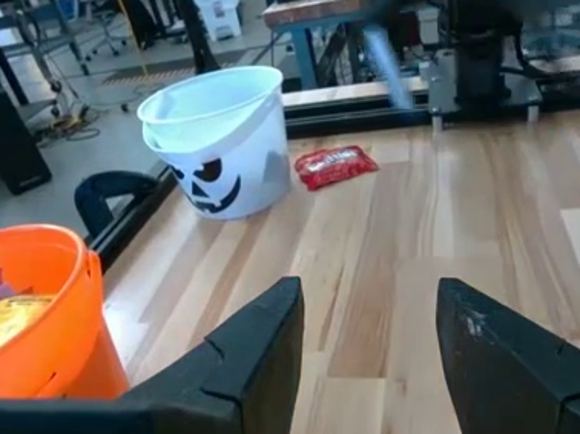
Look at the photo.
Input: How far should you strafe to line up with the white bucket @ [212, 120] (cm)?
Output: My estimate is 11.6 cm left.
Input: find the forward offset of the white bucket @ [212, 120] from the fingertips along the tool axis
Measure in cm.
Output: 34.6 cm forward.
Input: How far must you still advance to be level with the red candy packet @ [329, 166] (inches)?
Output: Estimated 17.1 in.
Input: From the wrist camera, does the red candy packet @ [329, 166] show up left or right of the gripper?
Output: I'm going with left.
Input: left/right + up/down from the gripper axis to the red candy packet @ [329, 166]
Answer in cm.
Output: It's 1.3 cm left and 7.8 cm down in the gripper's frame.
